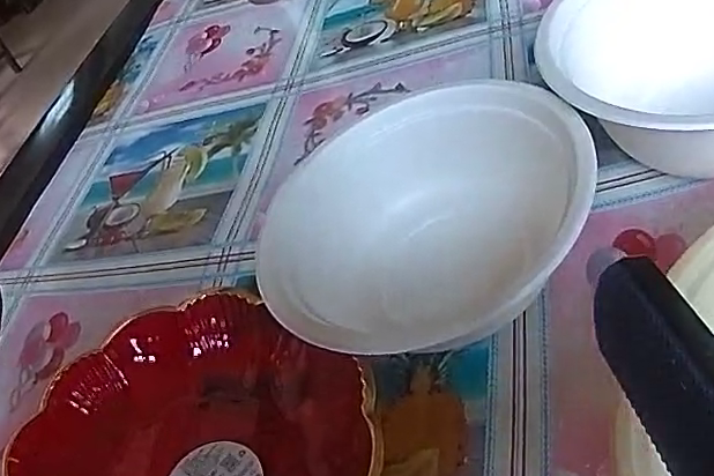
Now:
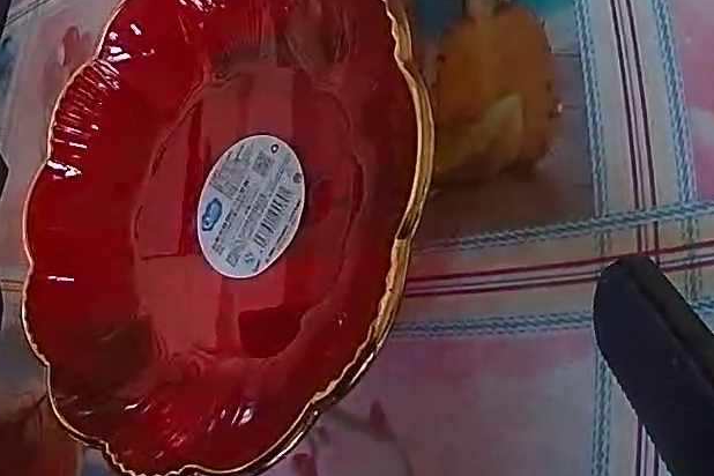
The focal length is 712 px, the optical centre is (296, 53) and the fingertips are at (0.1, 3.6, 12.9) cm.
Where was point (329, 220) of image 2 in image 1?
out of view
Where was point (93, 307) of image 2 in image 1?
out of view
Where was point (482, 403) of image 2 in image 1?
out of view
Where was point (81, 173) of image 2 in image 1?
[72, 430]
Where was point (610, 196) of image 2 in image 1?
out of view
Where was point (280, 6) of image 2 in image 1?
[268, 355]
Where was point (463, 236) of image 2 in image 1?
out of view
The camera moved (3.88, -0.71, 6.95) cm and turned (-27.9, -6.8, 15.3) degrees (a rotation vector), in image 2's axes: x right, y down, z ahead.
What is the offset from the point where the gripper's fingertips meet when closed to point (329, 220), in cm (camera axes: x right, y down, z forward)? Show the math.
Same point in image 1: out of view, so can't triangulate
Depth ≈ 17.2 cm
Right of the camera = (x - centre x) * depth / focal length = (329 - 296) * 17.2 / 712 = 0.8 cm
Down from the camera = (y - centre y) * depth / focal length = (220 - 53) * 17.2 / 712 = 4.0 cm
Offset = (right, down, depth) - fingertips = (0.8, 4.0, 17.2) - (0.1, 3.6, 12.9) = (0.7, 0.4, 4.3) cm
Would the fingertips close on that exact spot? no
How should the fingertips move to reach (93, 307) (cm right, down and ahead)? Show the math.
Same point in image 1: out of view, so can't triangulate
Depth ≈ 21.2 cm
Right of the camera ≈ -6.5 cm
Down from the camera ≈ 8.2 cm
Offset = (right, down, depth) - fingertips = (-6.5, 8.2, 21.2) - (0.1, 3.6, 12.9) = (-6.6, 4.6, 8.3) cm
Would the fingertips close on that exact spot? no
